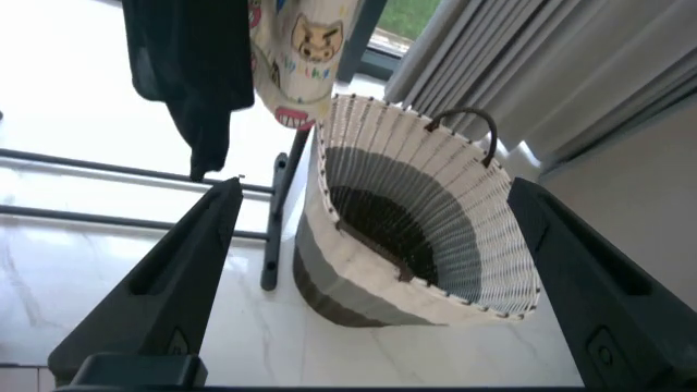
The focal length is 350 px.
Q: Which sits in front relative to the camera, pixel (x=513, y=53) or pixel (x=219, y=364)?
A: Pixel (x=219, y=364).
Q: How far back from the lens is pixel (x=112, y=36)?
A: 119.6 cm.
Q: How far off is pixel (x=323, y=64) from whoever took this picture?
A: 34.8 cm.
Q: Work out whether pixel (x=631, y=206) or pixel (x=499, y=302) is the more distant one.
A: Pixel (x=631, y=206).
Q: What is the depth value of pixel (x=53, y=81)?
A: 104.4 cm.
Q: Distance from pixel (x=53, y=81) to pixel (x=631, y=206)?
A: 189.5 cm.
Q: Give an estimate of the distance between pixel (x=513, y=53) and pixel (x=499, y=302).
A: 80.1 cm.
